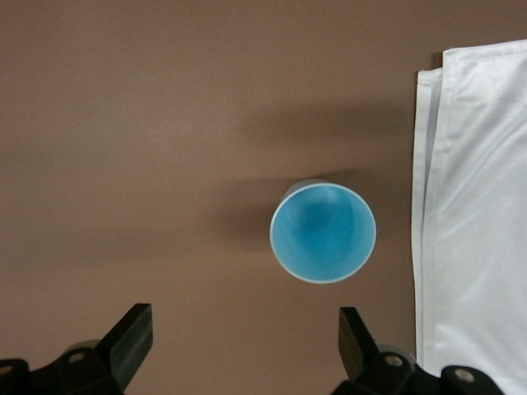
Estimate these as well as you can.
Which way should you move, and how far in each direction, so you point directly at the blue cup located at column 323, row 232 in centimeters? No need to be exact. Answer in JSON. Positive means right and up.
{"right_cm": 7, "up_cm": 2}
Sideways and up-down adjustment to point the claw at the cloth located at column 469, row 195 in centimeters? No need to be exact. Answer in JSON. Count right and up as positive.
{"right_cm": 20, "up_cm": 6}
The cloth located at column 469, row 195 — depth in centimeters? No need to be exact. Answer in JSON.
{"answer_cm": 30}
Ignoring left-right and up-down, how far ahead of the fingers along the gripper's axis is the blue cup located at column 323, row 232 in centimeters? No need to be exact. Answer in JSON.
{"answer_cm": 15}
